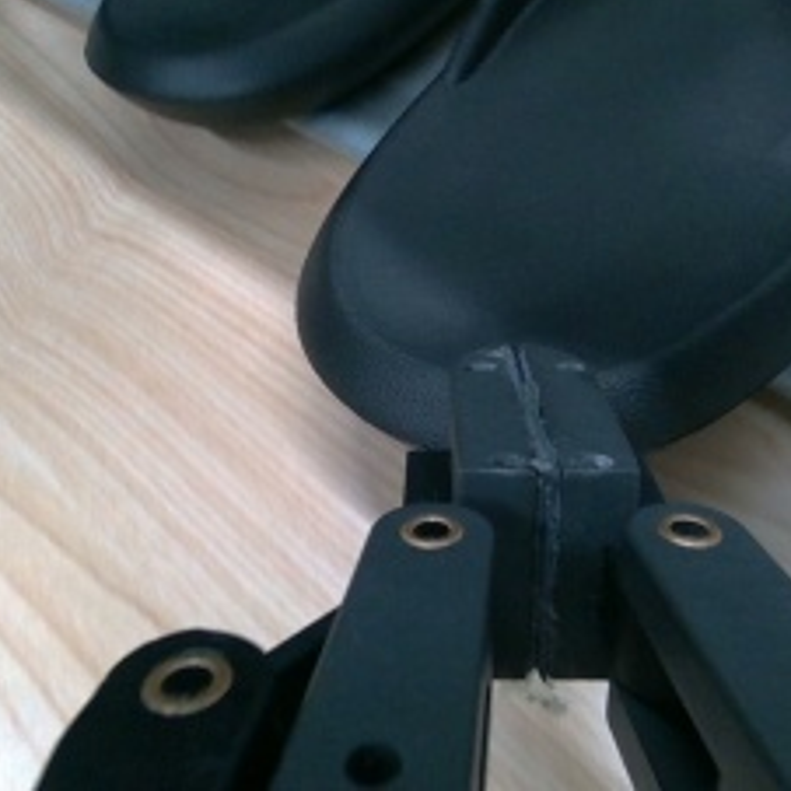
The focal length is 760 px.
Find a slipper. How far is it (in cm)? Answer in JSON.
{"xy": [236, 33], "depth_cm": 17.9}
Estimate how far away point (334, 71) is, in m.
0.182
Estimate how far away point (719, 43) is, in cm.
14.6
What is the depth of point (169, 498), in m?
0.158
